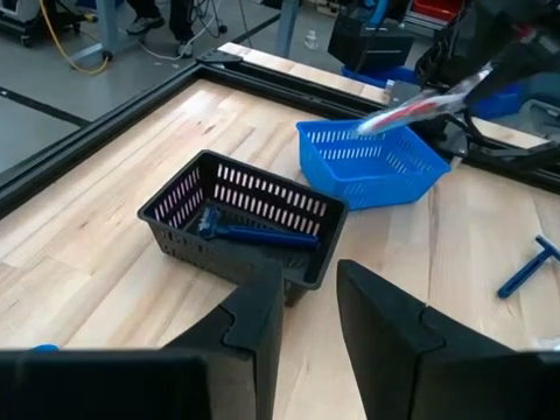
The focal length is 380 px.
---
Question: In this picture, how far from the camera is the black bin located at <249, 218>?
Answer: 0.388 m

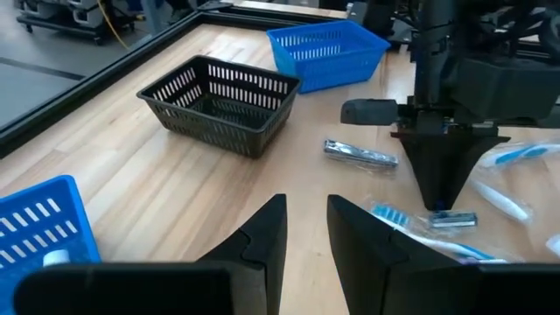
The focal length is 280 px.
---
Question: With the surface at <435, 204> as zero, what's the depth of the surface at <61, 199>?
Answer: -0.043 m

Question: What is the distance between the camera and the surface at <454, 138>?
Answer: 0.235 m

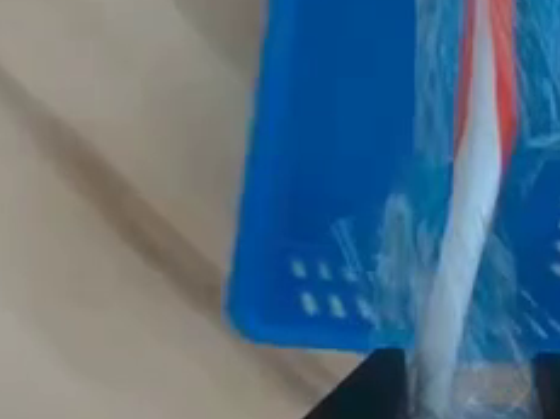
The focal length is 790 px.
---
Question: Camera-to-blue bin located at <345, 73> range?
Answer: 0.232 m

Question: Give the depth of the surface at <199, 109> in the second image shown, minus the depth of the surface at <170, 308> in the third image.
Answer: 0.133 m

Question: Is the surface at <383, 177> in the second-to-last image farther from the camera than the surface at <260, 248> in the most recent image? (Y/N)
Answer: Y

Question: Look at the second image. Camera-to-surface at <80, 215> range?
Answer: 0.188 m

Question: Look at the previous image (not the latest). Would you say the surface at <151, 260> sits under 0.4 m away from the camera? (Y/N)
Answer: Y

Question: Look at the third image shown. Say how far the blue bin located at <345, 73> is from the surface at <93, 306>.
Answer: 0.098 m

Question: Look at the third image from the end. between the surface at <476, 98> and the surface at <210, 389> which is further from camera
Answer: The surface at <476, 98>

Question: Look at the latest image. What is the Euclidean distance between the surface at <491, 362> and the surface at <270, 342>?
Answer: 0.085 m

